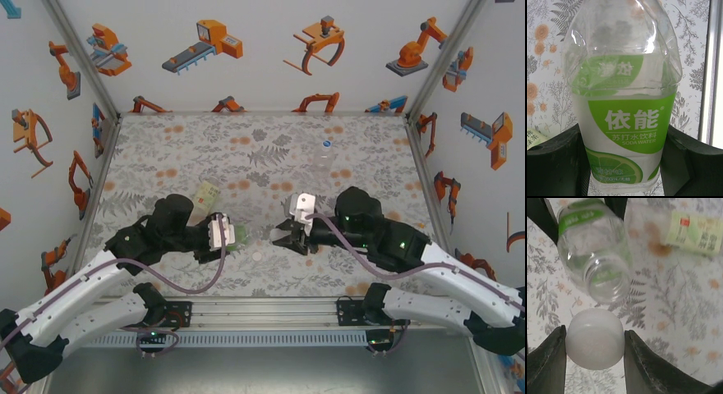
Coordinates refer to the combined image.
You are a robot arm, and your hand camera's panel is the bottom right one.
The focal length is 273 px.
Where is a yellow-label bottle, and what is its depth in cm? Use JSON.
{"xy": [694, 232], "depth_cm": 46.7}
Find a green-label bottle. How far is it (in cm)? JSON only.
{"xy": [593, 249], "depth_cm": 20.2}
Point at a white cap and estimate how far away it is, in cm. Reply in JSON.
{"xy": [595, 336], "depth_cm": 13.6}
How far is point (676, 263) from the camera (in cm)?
50.1
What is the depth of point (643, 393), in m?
0.084
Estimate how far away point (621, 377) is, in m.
0.417
